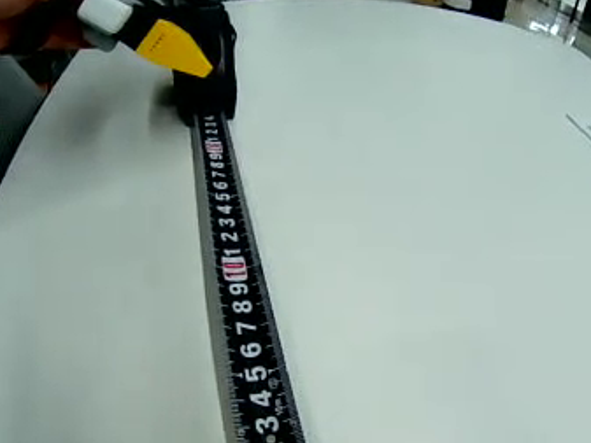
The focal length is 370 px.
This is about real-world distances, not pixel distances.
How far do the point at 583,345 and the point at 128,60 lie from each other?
49.8 centimetres

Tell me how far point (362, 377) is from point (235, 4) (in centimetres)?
62.7

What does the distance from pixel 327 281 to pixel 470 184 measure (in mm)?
132

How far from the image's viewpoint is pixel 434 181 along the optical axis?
0.758ft

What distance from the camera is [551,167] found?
0.268 m

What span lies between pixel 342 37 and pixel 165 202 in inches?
13.43

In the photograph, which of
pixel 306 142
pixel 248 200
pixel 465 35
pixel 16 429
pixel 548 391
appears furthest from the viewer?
pixel 465 35

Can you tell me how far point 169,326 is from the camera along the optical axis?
15.3 centimetres

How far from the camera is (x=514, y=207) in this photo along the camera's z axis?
0.222 metres

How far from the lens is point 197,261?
0.178 metres

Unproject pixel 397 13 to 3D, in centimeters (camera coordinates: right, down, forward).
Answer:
(17.9, -38.0, 57.2)

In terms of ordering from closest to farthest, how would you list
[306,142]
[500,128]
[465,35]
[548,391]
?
[548,391] < [306,142] < [500,128] < [465,35]

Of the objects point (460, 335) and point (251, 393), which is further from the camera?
point (460, 335)

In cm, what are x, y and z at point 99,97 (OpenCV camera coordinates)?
(-18.8, -13.3, 31.9)

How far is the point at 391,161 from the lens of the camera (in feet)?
0.793

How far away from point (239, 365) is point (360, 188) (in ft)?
0.432

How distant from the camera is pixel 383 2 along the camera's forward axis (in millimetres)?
626

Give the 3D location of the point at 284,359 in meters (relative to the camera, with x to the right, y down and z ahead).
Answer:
(-0.004, 0.056, 0.144)

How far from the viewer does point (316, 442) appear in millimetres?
121

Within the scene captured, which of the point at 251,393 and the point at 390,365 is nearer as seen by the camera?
the point at 251,393

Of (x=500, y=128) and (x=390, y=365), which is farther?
(x=500, y=128)

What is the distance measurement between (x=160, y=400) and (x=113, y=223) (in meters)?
0.111

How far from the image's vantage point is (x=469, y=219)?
209mm
